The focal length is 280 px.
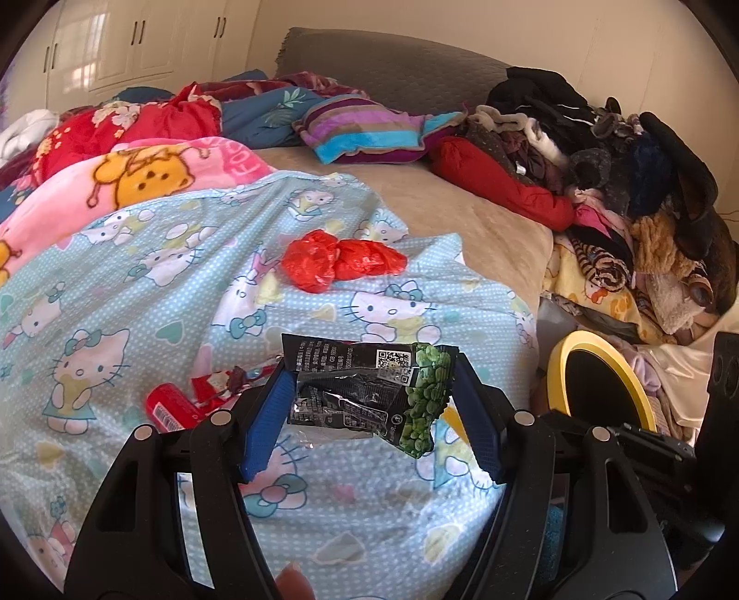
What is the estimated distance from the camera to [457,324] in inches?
12.64

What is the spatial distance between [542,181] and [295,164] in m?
0.817

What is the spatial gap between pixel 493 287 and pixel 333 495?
0.327 metres

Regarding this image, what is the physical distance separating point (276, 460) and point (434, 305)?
0.776 feet

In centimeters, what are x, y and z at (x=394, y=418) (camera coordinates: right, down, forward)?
(1.0, 5.0, 10.7)

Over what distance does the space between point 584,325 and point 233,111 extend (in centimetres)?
127.7

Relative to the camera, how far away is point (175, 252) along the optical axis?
0.982ft

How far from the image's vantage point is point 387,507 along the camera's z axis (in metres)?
0.160

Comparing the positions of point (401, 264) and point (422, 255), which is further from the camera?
point (422, 255)

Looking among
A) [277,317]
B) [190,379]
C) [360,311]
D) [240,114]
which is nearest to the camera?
[190,379]

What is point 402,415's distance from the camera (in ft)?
0.349

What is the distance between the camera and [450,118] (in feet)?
2.655

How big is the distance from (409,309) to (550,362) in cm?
18.3

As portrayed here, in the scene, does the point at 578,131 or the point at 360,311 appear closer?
the point at 360,311

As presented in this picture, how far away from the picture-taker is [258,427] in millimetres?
75

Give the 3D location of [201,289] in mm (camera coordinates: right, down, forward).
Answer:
(-179, -5, 266)

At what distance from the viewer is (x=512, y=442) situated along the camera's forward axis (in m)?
0.066

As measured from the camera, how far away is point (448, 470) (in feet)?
0.629

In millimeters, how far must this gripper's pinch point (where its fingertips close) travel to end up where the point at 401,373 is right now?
27

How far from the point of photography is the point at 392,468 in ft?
0.612

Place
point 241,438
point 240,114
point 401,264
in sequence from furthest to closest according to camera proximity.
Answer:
point 240,114, point 401,264, point 241,438

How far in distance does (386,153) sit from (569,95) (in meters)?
0.870

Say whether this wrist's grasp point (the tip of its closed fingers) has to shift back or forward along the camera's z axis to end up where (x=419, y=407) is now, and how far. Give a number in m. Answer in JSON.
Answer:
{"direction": "back", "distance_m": 0.024}

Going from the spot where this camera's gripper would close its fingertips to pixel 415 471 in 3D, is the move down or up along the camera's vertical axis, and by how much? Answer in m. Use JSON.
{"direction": "down", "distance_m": 0.102}

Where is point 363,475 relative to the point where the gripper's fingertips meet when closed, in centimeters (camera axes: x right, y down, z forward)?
(-0.4, 9.9, 4.8)

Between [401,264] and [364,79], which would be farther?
[364,79]

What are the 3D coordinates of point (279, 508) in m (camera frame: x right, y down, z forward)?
(-0.060, 0.143, 0.142)
